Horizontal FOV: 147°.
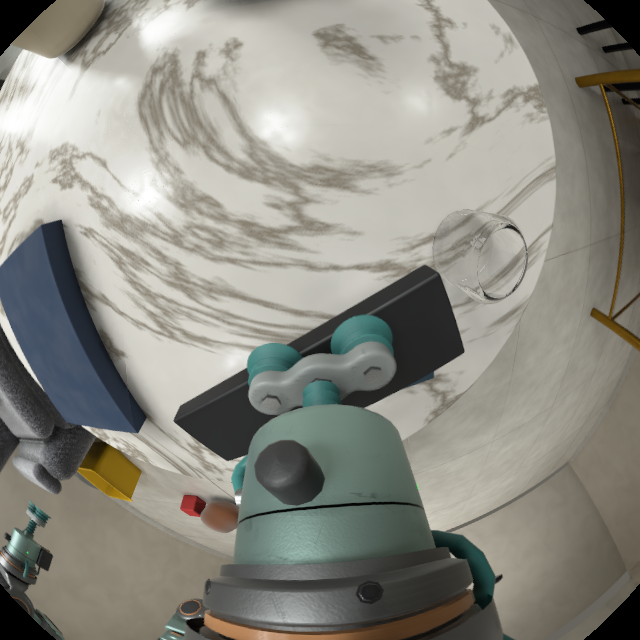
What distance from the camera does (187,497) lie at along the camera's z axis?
4.391 ft

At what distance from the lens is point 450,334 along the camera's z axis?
129 millimetres

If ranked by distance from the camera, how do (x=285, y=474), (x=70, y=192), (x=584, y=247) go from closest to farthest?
(x=285, y=474) → (x=70, y=192) → (x=584, y=247)

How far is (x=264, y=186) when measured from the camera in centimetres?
18.1

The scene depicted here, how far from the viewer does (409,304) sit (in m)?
0.119

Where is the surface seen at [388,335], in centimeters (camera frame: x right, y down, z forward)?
(3.5, 0.8, 12.4)

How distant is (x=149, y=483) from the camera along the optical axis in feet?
4.360

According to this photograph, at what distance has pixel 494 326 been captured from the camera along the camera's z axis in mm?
255

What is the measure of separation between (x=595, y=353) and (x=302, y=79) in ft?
7.541

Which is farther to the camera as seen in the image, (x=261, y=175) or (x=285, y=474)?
(x=261, y=175)

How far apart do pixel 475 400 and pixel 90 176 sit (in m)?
1.435

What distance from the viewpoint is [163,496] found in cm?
143.3

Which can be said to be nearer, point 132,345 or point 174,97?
point 174,97

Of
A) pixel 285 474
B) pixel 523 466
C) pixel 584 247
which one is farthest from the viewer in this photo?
pixel 523 466

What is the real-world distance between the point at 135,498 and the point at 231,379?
112.98 inches

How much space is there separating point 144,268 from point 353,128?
0.758 feet

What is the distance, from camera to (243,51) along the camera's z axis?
118 millimetres

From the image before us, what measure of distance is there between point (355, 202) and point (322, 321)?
0.373ft

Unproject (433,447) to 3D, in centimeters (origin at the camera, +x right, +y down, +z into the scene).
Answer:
(63.3, 71.1, 116.9)

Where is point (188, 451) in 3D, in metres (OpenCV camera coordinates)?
(-0.217, 0.217, 0.333)

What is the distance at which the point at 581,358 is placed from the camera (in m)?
1.017

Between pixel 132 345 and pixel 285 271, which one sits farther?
pixel 132 345

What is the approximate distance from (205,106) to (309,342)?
0.215 m
